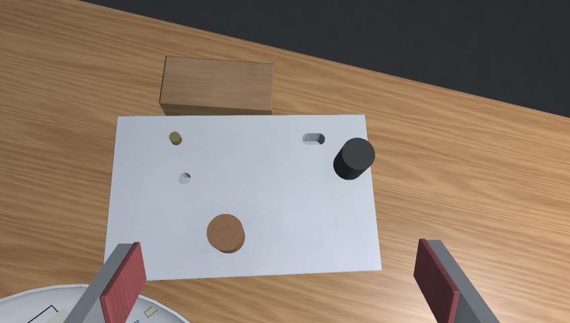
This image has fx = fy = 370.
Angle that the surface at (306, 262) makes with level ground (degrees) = 0 deg
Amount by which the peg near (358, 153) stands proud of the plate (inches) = 1.0 inches
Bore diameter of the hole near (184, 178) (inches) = 0.3 inches
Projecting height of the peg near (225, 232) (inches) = 1.3 inches
